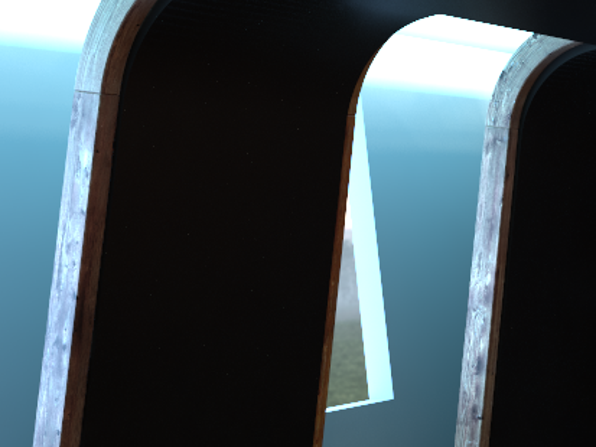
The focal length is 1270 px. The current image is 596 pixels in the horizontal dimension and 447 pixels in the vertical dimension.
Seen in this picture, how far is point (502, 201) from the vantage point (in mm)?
7906

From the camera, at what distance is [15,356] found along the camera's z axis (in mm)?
6346

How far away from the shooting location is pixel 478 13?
6267mm

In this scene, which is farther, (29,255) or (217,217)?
(29,255)

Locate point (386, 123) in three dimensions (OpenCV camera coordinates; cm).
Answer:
(62, -70, 890)

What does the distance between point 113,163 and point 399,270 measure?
3703 millimetres

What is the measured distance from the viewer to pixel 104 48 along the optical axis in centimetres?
533

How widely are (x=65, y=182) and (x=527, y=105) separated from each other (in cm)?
346

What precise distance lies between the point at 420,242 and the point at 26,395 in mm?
3505

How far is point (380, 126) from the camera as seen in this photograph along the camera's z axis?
8847 millimetres

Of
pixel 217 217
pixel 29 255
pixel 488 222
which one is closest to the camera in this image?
pixel 217 217

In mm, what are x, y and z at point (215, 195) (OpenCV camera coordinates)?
(-382, -134, 5935)

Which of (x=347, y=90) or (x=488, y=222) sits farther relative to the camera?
(x=488, y=222)

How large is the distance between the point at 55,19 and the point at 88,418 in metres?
2.26

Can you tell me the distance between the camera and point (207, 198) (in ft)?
19.4

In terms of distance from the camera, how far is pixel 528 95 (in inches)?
310

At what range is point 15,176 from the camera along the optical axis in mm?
6438

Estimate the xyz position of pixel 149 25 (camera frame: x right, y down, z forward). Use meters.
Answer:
(-0.63, -0.83, 5.31)

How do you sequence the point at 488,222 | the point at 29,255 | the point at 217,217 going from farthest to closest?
1. the point at 488,222
2. the point at 29,255
3. the point at 217,217

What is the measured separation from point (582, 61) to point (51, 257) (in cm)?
348

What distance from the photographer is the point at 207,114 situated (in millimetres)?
5812

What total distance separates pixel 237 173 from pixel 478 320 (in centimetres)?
259
